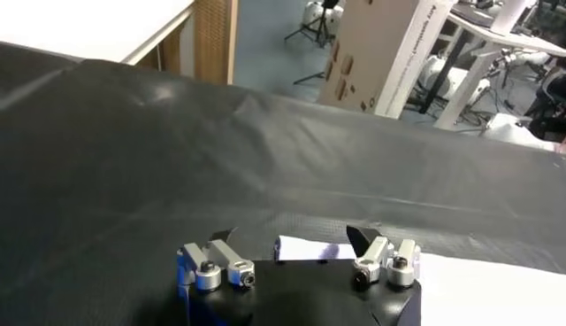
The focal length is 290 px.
Report the depth value at the pale cloth seen at x=305, y=249.
approx. 222 millimeters

Report the depth value at the spot at pixel x=451, y=284.
approx. 225 millimeters

Report the depth value at the spot at pixel x=476, y=120.
approx. 2392 millimeters

Report the depth value at the spot at pixel x=248, y=306.
approx. 136 millimeters

Report the depth value at the spot at pixel x=66, y=280.
approx. 178 millimeters

Report the depth value at the spot at pixel x=218, y=34.
approx. 838 millimeters

i need the depth for the spot at pixel x=439, y=50
approx. 3441 millimeters

What's the z-distance of the spot at pixel x=371, y=310 from the camera?
approx. 134 millimeters

